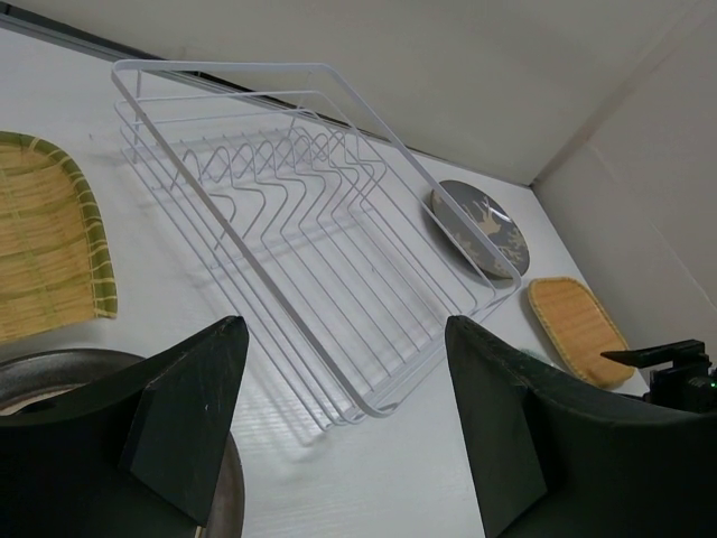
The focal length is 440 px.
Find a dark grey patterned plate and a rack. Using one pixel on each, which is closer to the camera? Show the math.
Dark grey patterned plate: at (484, 210), depth ≈ 81.2 cm
Rack: at (303, 213), depth ≈ 57.9 cm
Compare the depths: 57.9 < 81.2
Answer: rack
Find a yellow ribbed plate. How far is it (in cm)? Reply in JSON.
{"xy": [56, 266], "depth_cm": 35.7}
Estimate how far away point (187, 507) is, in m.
0.099
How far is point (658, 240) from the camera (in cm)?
81.6
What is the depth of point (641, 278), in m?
0.836
